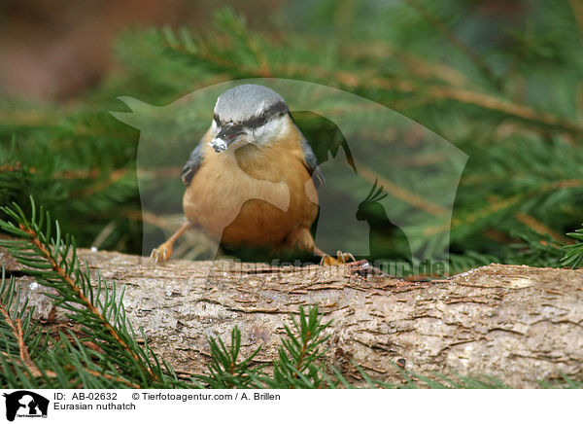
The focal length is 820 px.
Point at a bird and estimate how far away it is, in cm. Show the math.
Pixel: (252, 177)
Endpoints: (248, 84), (256, 245)
Apparent span = √((256 - 248)² + (245 - 84)²) = 161 px
True span ≈ 6.4 cm
Depth = focal length · true span / apparent span = 820 · 6.4 / 161 = 32.6 cm
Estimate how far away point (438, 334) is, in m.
0.28
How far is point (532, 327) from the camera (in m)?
0.28
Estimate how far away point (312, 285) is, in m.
0.31
